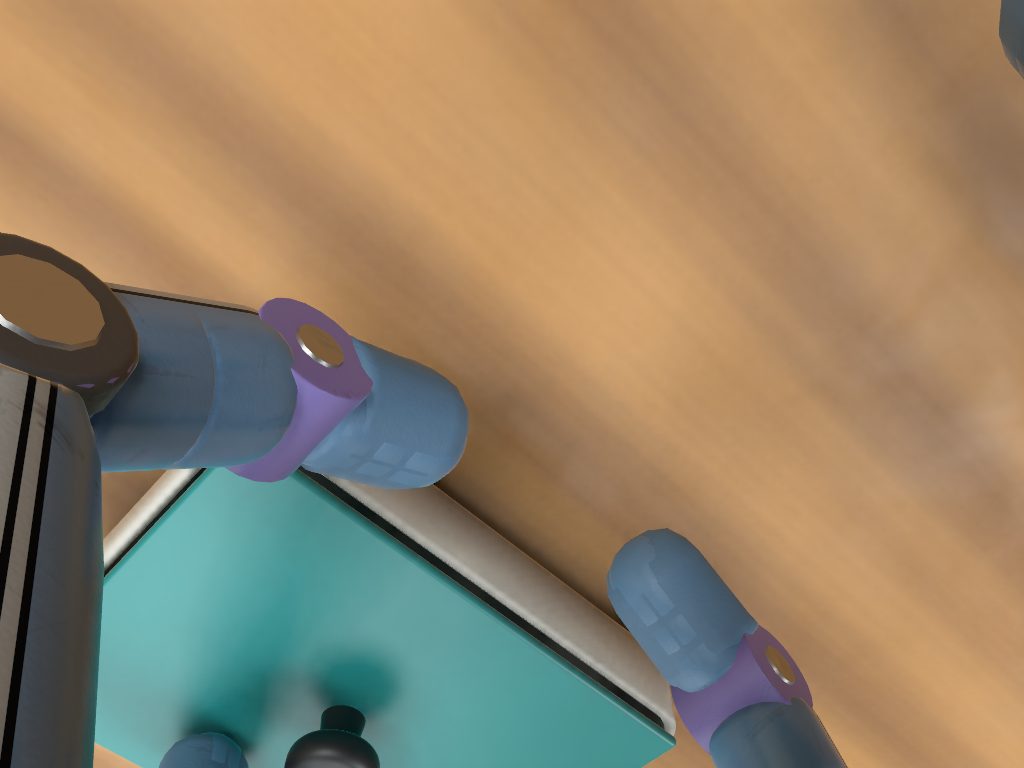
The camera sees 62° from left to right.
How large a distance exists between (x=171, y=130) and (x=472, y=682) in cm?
14.0

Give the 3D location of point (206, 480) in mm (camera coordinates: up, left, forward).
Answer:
(-20, 63, 175)

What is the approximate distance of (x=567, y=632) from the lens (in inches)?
8.06

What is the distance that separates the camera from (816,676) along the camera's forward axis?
242 millimetres

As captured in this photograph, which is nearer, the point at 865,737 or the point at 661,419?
the point at 661,419

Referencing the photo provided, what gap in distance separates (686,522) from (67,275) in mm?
163

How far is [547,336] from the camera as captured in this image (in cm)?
19.1

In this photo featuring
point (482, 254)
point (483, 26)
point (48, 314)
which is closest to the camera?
point (48, 314)

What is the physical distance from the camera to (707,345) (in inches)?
7.54

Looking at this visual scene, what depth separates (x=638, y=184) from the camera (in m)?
0.174

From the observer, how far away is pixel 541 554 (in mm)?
222

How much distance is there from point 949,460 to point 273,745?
183 mm

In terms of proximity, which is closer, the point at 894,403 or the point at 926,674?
the point at 894,403

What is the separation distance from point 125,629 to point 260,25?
0.448 ft

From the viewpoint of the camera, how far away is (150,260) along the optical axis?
18.3cm

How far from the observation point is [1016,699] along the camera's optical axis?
0.807 ft

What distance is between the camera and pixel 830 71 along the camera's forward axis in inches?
6.41

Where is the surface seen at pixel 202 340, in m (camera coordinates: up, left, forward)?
(0.005, 0.037, 0.102)

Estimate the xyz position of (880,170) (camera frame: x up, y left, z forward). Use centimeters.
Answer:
(4.3, -7.5, 17.2)

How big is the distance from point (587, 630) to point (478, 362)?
7.4 centimetres

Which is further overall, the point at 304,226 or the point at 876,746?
the point at 876,746

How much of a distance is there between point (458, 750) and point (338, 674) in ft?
0.127

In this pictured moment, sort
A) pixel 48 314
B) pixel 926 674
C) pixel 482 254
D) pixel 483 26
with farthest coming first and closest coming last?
pixel 926 674
pixel 482 254
pixel 483 26
pixel 48 314
